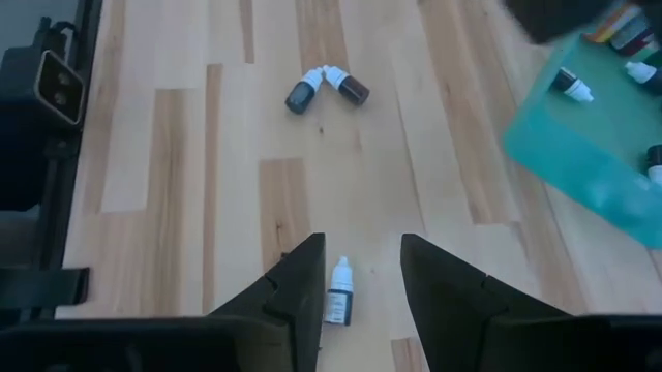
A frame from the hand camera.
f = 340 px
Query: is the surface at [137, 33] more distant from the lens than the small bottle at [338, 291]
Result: yes
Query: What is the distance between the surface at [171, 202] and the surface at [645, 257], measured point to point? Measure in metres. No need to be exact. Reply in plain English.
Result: Measured in 3D, the distance from the surface at [171, 202] to the surface at [645, 257] is 0.41 m.
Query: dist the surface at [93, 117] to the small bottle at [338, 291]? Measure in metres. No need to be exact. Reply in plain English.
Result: The segment joining the surface at [93, 117] and the small bottle at [338, 291] has a length of 0.25 m.
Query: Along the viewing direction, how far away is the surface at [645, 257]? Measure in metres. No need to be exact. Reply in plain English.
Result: The z-distance from the camera to the surface at [645, 257] is 0.29 m.
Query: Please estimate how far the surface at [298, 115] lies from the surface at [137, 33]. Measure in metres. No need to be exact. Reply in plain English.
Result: Measured point to point, the surface at [298, 115] and the surface at [137, 33] are 0.17 m apart.
